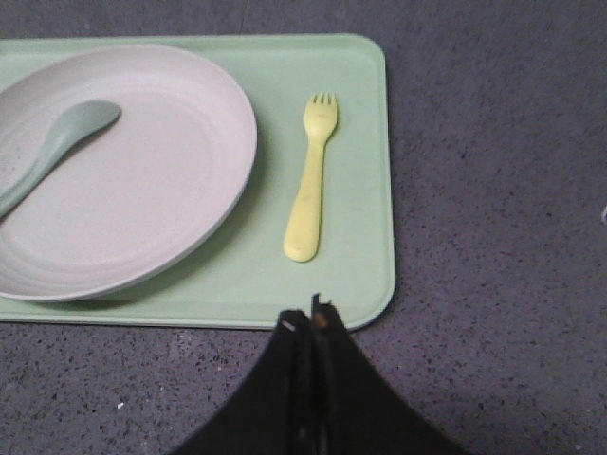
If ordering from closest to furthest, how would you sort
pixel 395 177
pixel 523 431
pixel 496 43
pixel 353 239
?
pixel 523 431 → pixel 353 239 → pixel 395 177 → pixel 496 43

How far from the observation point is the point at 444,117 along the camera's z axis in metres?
0.36

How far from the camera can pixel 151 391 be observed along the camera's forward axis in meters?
0.26

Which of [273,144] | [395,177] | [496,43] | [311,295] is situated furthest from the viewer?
[496,43]

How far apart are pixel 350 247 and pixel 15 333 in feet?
0.70

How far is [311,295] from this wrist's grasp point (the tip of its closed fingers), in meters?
0.17

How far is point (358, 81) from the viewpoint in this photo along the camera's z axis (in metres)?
0.39

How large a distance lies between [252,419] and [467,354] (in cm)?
22.0

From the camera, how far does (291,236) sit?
0.30 m

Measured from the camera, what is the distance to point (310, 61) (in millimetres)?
410

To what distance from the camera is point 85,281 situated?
297 millimetres

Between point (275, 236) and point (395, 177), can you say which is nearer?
point (275, 236)

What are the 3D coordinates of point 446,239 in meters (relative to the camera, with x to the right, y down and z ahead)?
(0.094, 0.015, 0.303)

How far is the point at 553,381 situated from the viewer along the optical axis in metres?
0.25

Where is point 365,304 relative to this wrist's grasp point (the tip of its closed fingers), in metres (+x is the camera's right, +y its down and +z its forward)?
(0.036, 0.021, 0.161)

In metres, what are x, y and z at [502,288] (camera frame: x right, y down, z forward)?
(0.120, 0.043, 0.281)

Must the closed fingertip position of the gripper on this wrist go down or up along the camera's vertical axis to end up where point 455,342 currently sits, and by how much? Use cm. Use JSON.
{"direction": "down", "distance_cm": 3.9}

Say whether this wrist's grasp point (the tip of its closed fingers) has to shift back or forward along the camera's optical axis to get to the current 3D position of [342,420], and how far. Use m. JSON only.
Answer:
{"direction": "back", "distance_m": 0.048}

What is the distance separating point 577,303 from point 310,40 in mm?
292

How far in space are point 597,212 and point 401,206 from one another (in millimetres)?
124

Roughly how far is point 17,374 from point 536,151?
367 millimetres

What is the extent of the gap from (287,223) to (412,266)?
86 millimetres

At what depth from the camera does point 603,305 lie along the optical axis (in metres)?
0.27

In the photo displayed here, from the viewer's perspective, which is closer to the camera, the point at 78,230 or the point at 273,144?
the point at 78,230

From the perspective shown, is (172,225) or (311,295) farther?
(172,225)

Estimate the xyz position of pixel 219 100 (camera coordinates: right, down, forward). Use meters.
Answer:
(-0.064, -0.091, 0.369)

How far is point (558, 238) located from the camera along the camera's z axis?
29.8 cm
